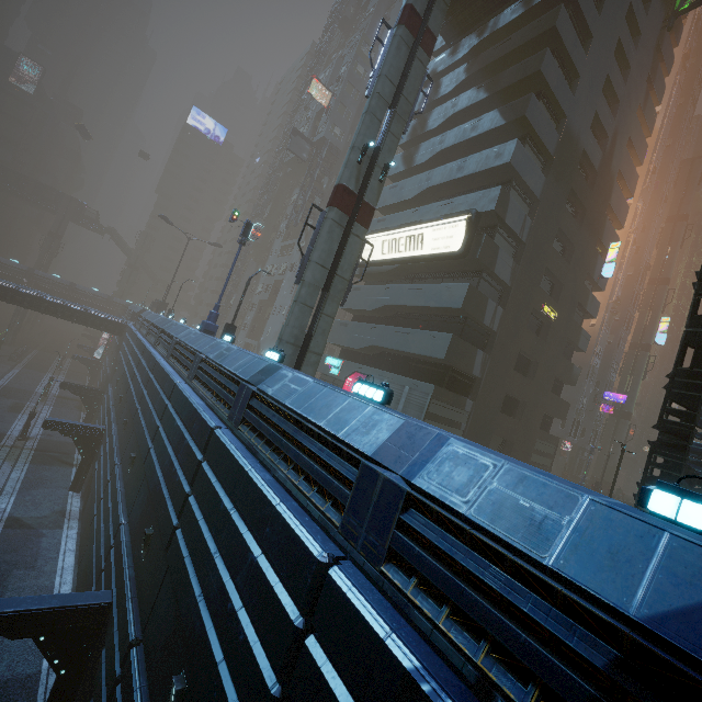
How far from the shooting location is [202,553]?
7828mm

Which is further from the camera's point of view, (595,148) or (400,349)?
(595,148)

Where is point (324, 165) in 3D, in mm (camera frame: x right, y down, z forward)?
(-3773, -26104, 49281)

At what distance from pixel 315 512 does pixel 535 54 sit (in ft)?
92.8

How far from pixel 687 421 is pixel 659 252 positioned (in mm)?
48059

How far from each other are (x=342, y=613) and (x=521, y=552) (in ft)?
7.74

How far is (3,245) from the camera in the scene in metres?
77.6

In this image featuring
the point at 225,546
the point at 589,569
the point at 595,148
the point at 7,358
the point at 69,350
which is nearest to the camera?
the point at 589,569

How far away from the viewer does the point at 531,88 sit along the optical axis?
21.8 meters

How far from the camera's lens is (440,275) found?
2328cm

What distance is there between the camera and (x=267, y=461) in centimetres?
781

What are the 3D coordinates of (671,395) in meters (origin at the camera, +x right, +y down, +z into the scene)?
(11.27, 1.56, 12.33)

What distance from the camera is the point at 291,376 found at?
9.33 m

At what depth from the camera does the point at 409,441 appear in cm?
574

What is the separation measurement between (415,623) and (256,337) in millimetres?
50215

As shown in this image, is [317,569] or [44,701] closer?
[317,569]

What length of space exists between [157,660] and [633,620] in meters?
10.2

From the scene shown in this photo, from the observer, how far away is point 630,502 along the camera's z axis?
3634 cm

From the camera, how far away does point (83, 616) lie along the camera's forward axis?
11.1 metres

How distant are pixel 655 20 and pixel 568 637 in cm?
4480

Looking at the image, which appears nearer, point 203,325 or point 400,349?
point 203,325

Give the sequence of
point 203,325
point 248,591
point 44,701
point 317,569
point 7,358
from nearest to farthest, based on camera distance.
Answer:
point 317,569
point 248,591
point 44,701
point 203,325
point 7,358

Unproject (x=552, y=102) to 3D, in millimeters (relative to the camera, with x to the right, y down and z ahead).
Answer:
(12759, -15749, 22250)
